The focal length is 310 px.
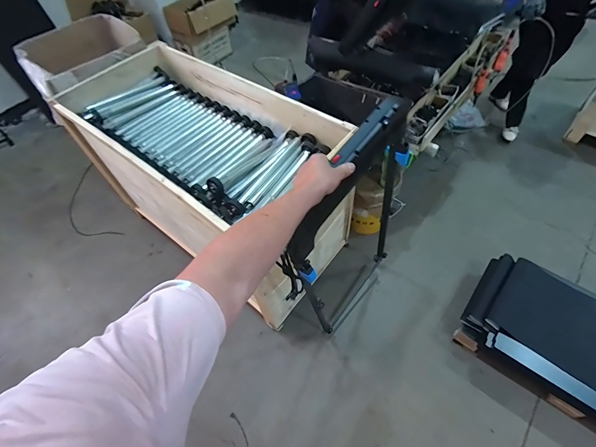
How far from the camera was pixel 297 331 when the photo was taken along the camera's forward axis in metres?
1.54

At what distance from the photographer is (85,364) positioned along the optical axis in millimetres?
240

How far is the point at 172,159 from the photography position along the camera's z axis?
1396 millimetres

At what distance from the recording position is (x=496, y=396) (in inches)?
52.65

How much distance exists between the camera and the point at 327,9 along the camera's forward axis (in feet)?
5.29

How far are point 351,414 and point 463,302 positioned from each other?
76.8cm

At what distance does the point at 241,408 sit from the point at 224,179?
1.02 metres

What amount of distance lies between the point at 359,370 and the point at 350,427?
9.66 inches

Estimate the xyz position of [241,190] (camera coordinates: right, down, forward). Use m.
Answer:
(-0.211, -0.124, 1.168)

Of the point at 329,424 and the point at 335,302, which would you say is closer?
the point at 329,424

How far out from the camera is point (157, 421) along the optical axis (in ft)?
0.81

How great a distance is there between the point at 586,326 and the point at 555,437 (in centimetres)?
49.3

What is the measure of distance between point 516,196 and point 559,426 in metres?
1.20

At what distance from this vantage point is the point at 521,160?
6.775 ft

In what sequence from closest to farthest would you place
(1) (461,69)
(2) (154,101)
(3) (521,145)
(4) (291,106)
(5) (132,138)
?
(4) (291,106)
(5) (132,138)
(2) (154,101)
(1) (461,69)
(3) (521,145)

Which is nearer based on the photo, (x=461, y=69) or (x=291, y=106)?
(x=291, y=106)

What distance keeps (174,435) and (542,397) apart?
1667 mm

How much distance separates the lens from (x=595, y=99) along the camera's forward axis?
6.555 feet

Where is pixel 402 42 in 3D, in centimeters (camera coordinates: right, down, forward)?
(66.4, -114.8, 197.2)

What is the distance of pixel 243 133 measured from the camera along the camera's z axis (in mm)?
1449

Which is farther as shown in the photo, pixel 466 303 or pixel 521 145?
pixel 521 145

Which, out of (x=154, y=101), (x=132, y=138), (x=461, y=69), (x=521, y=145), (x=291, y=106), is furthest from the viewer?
(x=521, y=145)

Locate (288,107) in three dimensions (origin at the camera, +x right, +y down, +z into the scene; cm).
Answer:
(-3.9, -49.3, 132.3)
